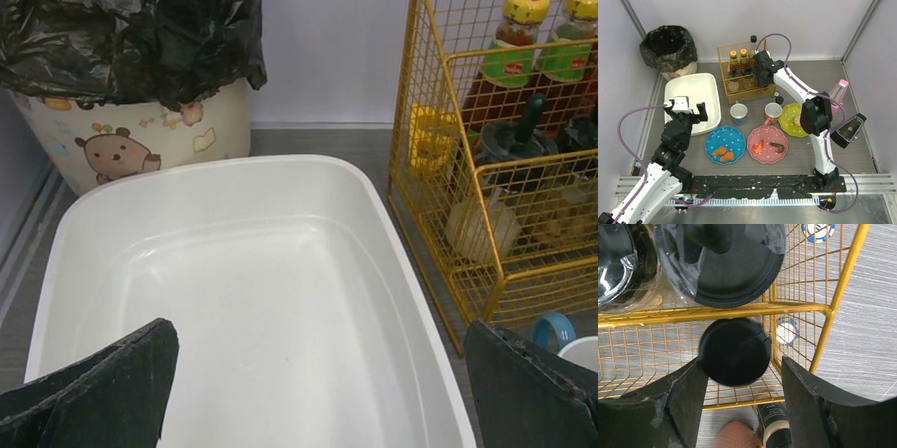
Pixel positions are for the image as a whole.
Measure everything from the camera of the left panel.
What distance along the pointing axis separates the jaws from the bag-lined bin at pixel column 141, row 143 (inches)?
Looks like 11.1 inches.
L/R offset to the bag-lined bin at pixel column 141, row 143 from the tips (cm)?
Just about 16.8 centimeters left.
